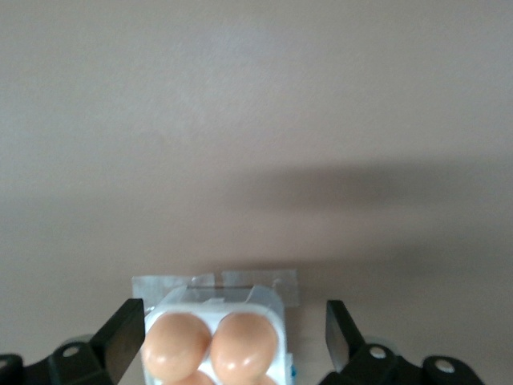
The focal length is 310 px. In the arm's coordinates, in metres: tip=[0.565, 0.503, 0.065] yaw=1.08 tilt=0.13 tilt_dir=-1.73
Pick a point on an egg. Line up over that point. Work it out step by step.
Egg: pixel (244, 341)
Going straight down, the gripper lands at: (254, 258)
Offset right in the picture ~ 0.000 m
Offset up in the picture ~ -0.033 m
Picture right, in the arm's axes = (cos(yaw), sin(yaw)) = (cos(1.08), sin(1.08)) = (0.471, 0.882)
Picture up, in the arm's axes = (-sin(yaw), cos(yaw)) = (-0.882, 0.471)
Move = offset right * picture right + offset up * picture up = 0.000 * (0.471, 0.882) + (-0.033) * (-0.882, 0.471) = (0.029, -0.016) m
Goal = tip + move = (0.565, 0.503) + (0.029, -0.016) = (0.594, 0.487) m
Distance to move = sqrt(0.029**2 + (-0.016)**2) = 0.033 m
Lined up already (within 0.02 m)? 0.033 >= 0.02, so no
